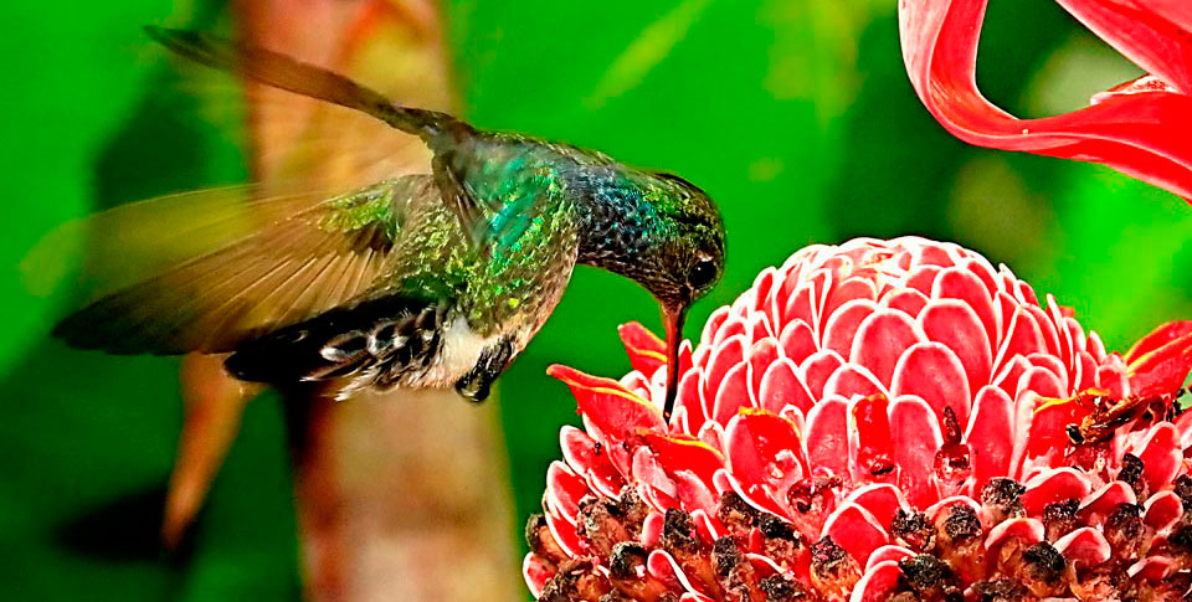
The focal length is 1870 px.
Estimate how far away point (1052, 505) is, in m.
0.343
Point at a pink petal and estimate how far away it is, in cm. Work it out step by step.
Pixel: (610, 405)
Edges: (546, 369), (664, 431)
Apparent span = √((664 - 546)² + (431 - 369)²) = 133 px
Actual span ≈ 2.7 cm
Distance = focal length × actual span / apparent span = 1870 × 2.7 / 133 = 38.0 cm
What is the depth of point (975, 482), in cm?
35.0
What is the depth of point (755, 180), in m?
0.552
